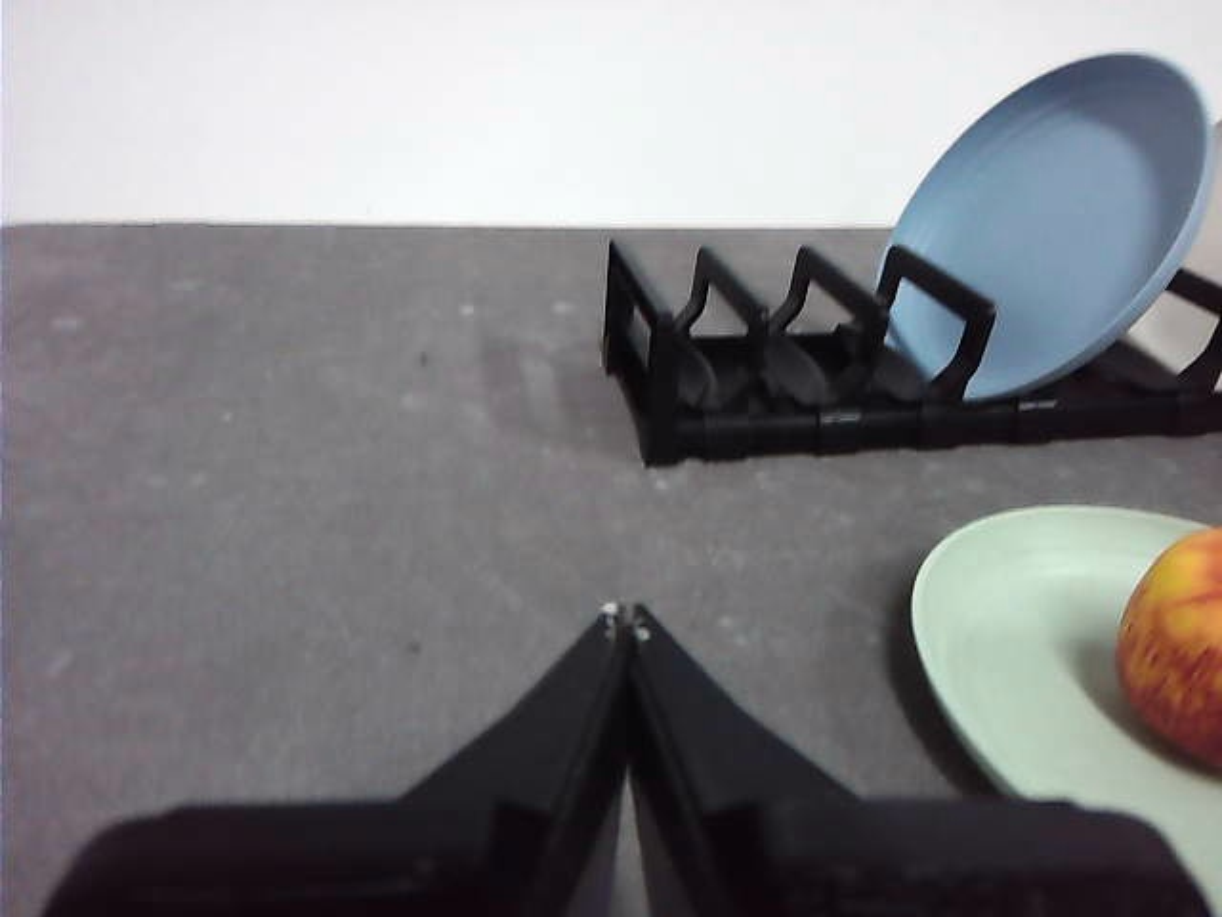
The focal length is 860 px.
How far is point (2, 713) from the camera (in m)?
0.272
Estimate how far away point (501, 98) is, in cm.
71.9
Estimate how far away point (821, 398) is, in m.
0.456
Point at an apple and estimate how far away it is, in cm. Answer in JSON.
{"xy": [1173, 644], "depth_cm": 26.5}
